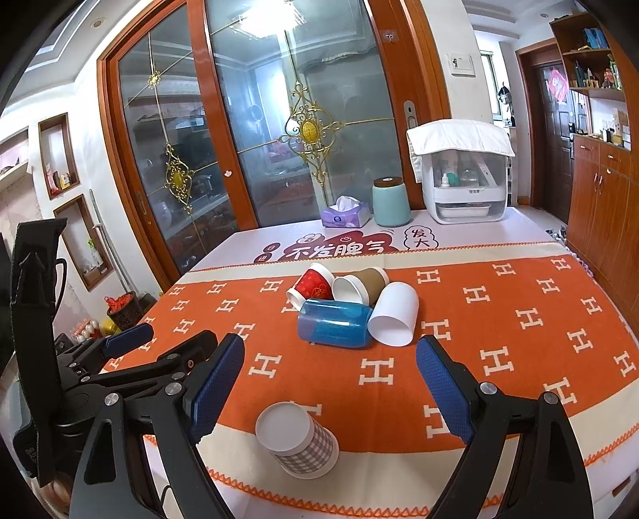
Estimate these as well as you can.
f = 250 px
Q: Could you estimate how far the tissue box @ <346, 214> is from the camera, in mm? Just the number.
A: 950
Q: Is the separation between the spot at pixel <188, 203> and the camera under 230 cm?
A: Yes
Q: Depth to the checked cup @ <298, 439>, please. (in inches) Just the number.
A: 8.5
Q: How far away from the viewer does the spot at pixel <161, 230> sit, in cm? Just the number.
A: 156.0
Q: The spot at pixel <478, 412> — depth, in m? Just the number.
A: 0.069
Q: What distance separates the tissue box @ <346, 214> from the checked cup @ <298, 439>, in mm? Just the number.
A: 846
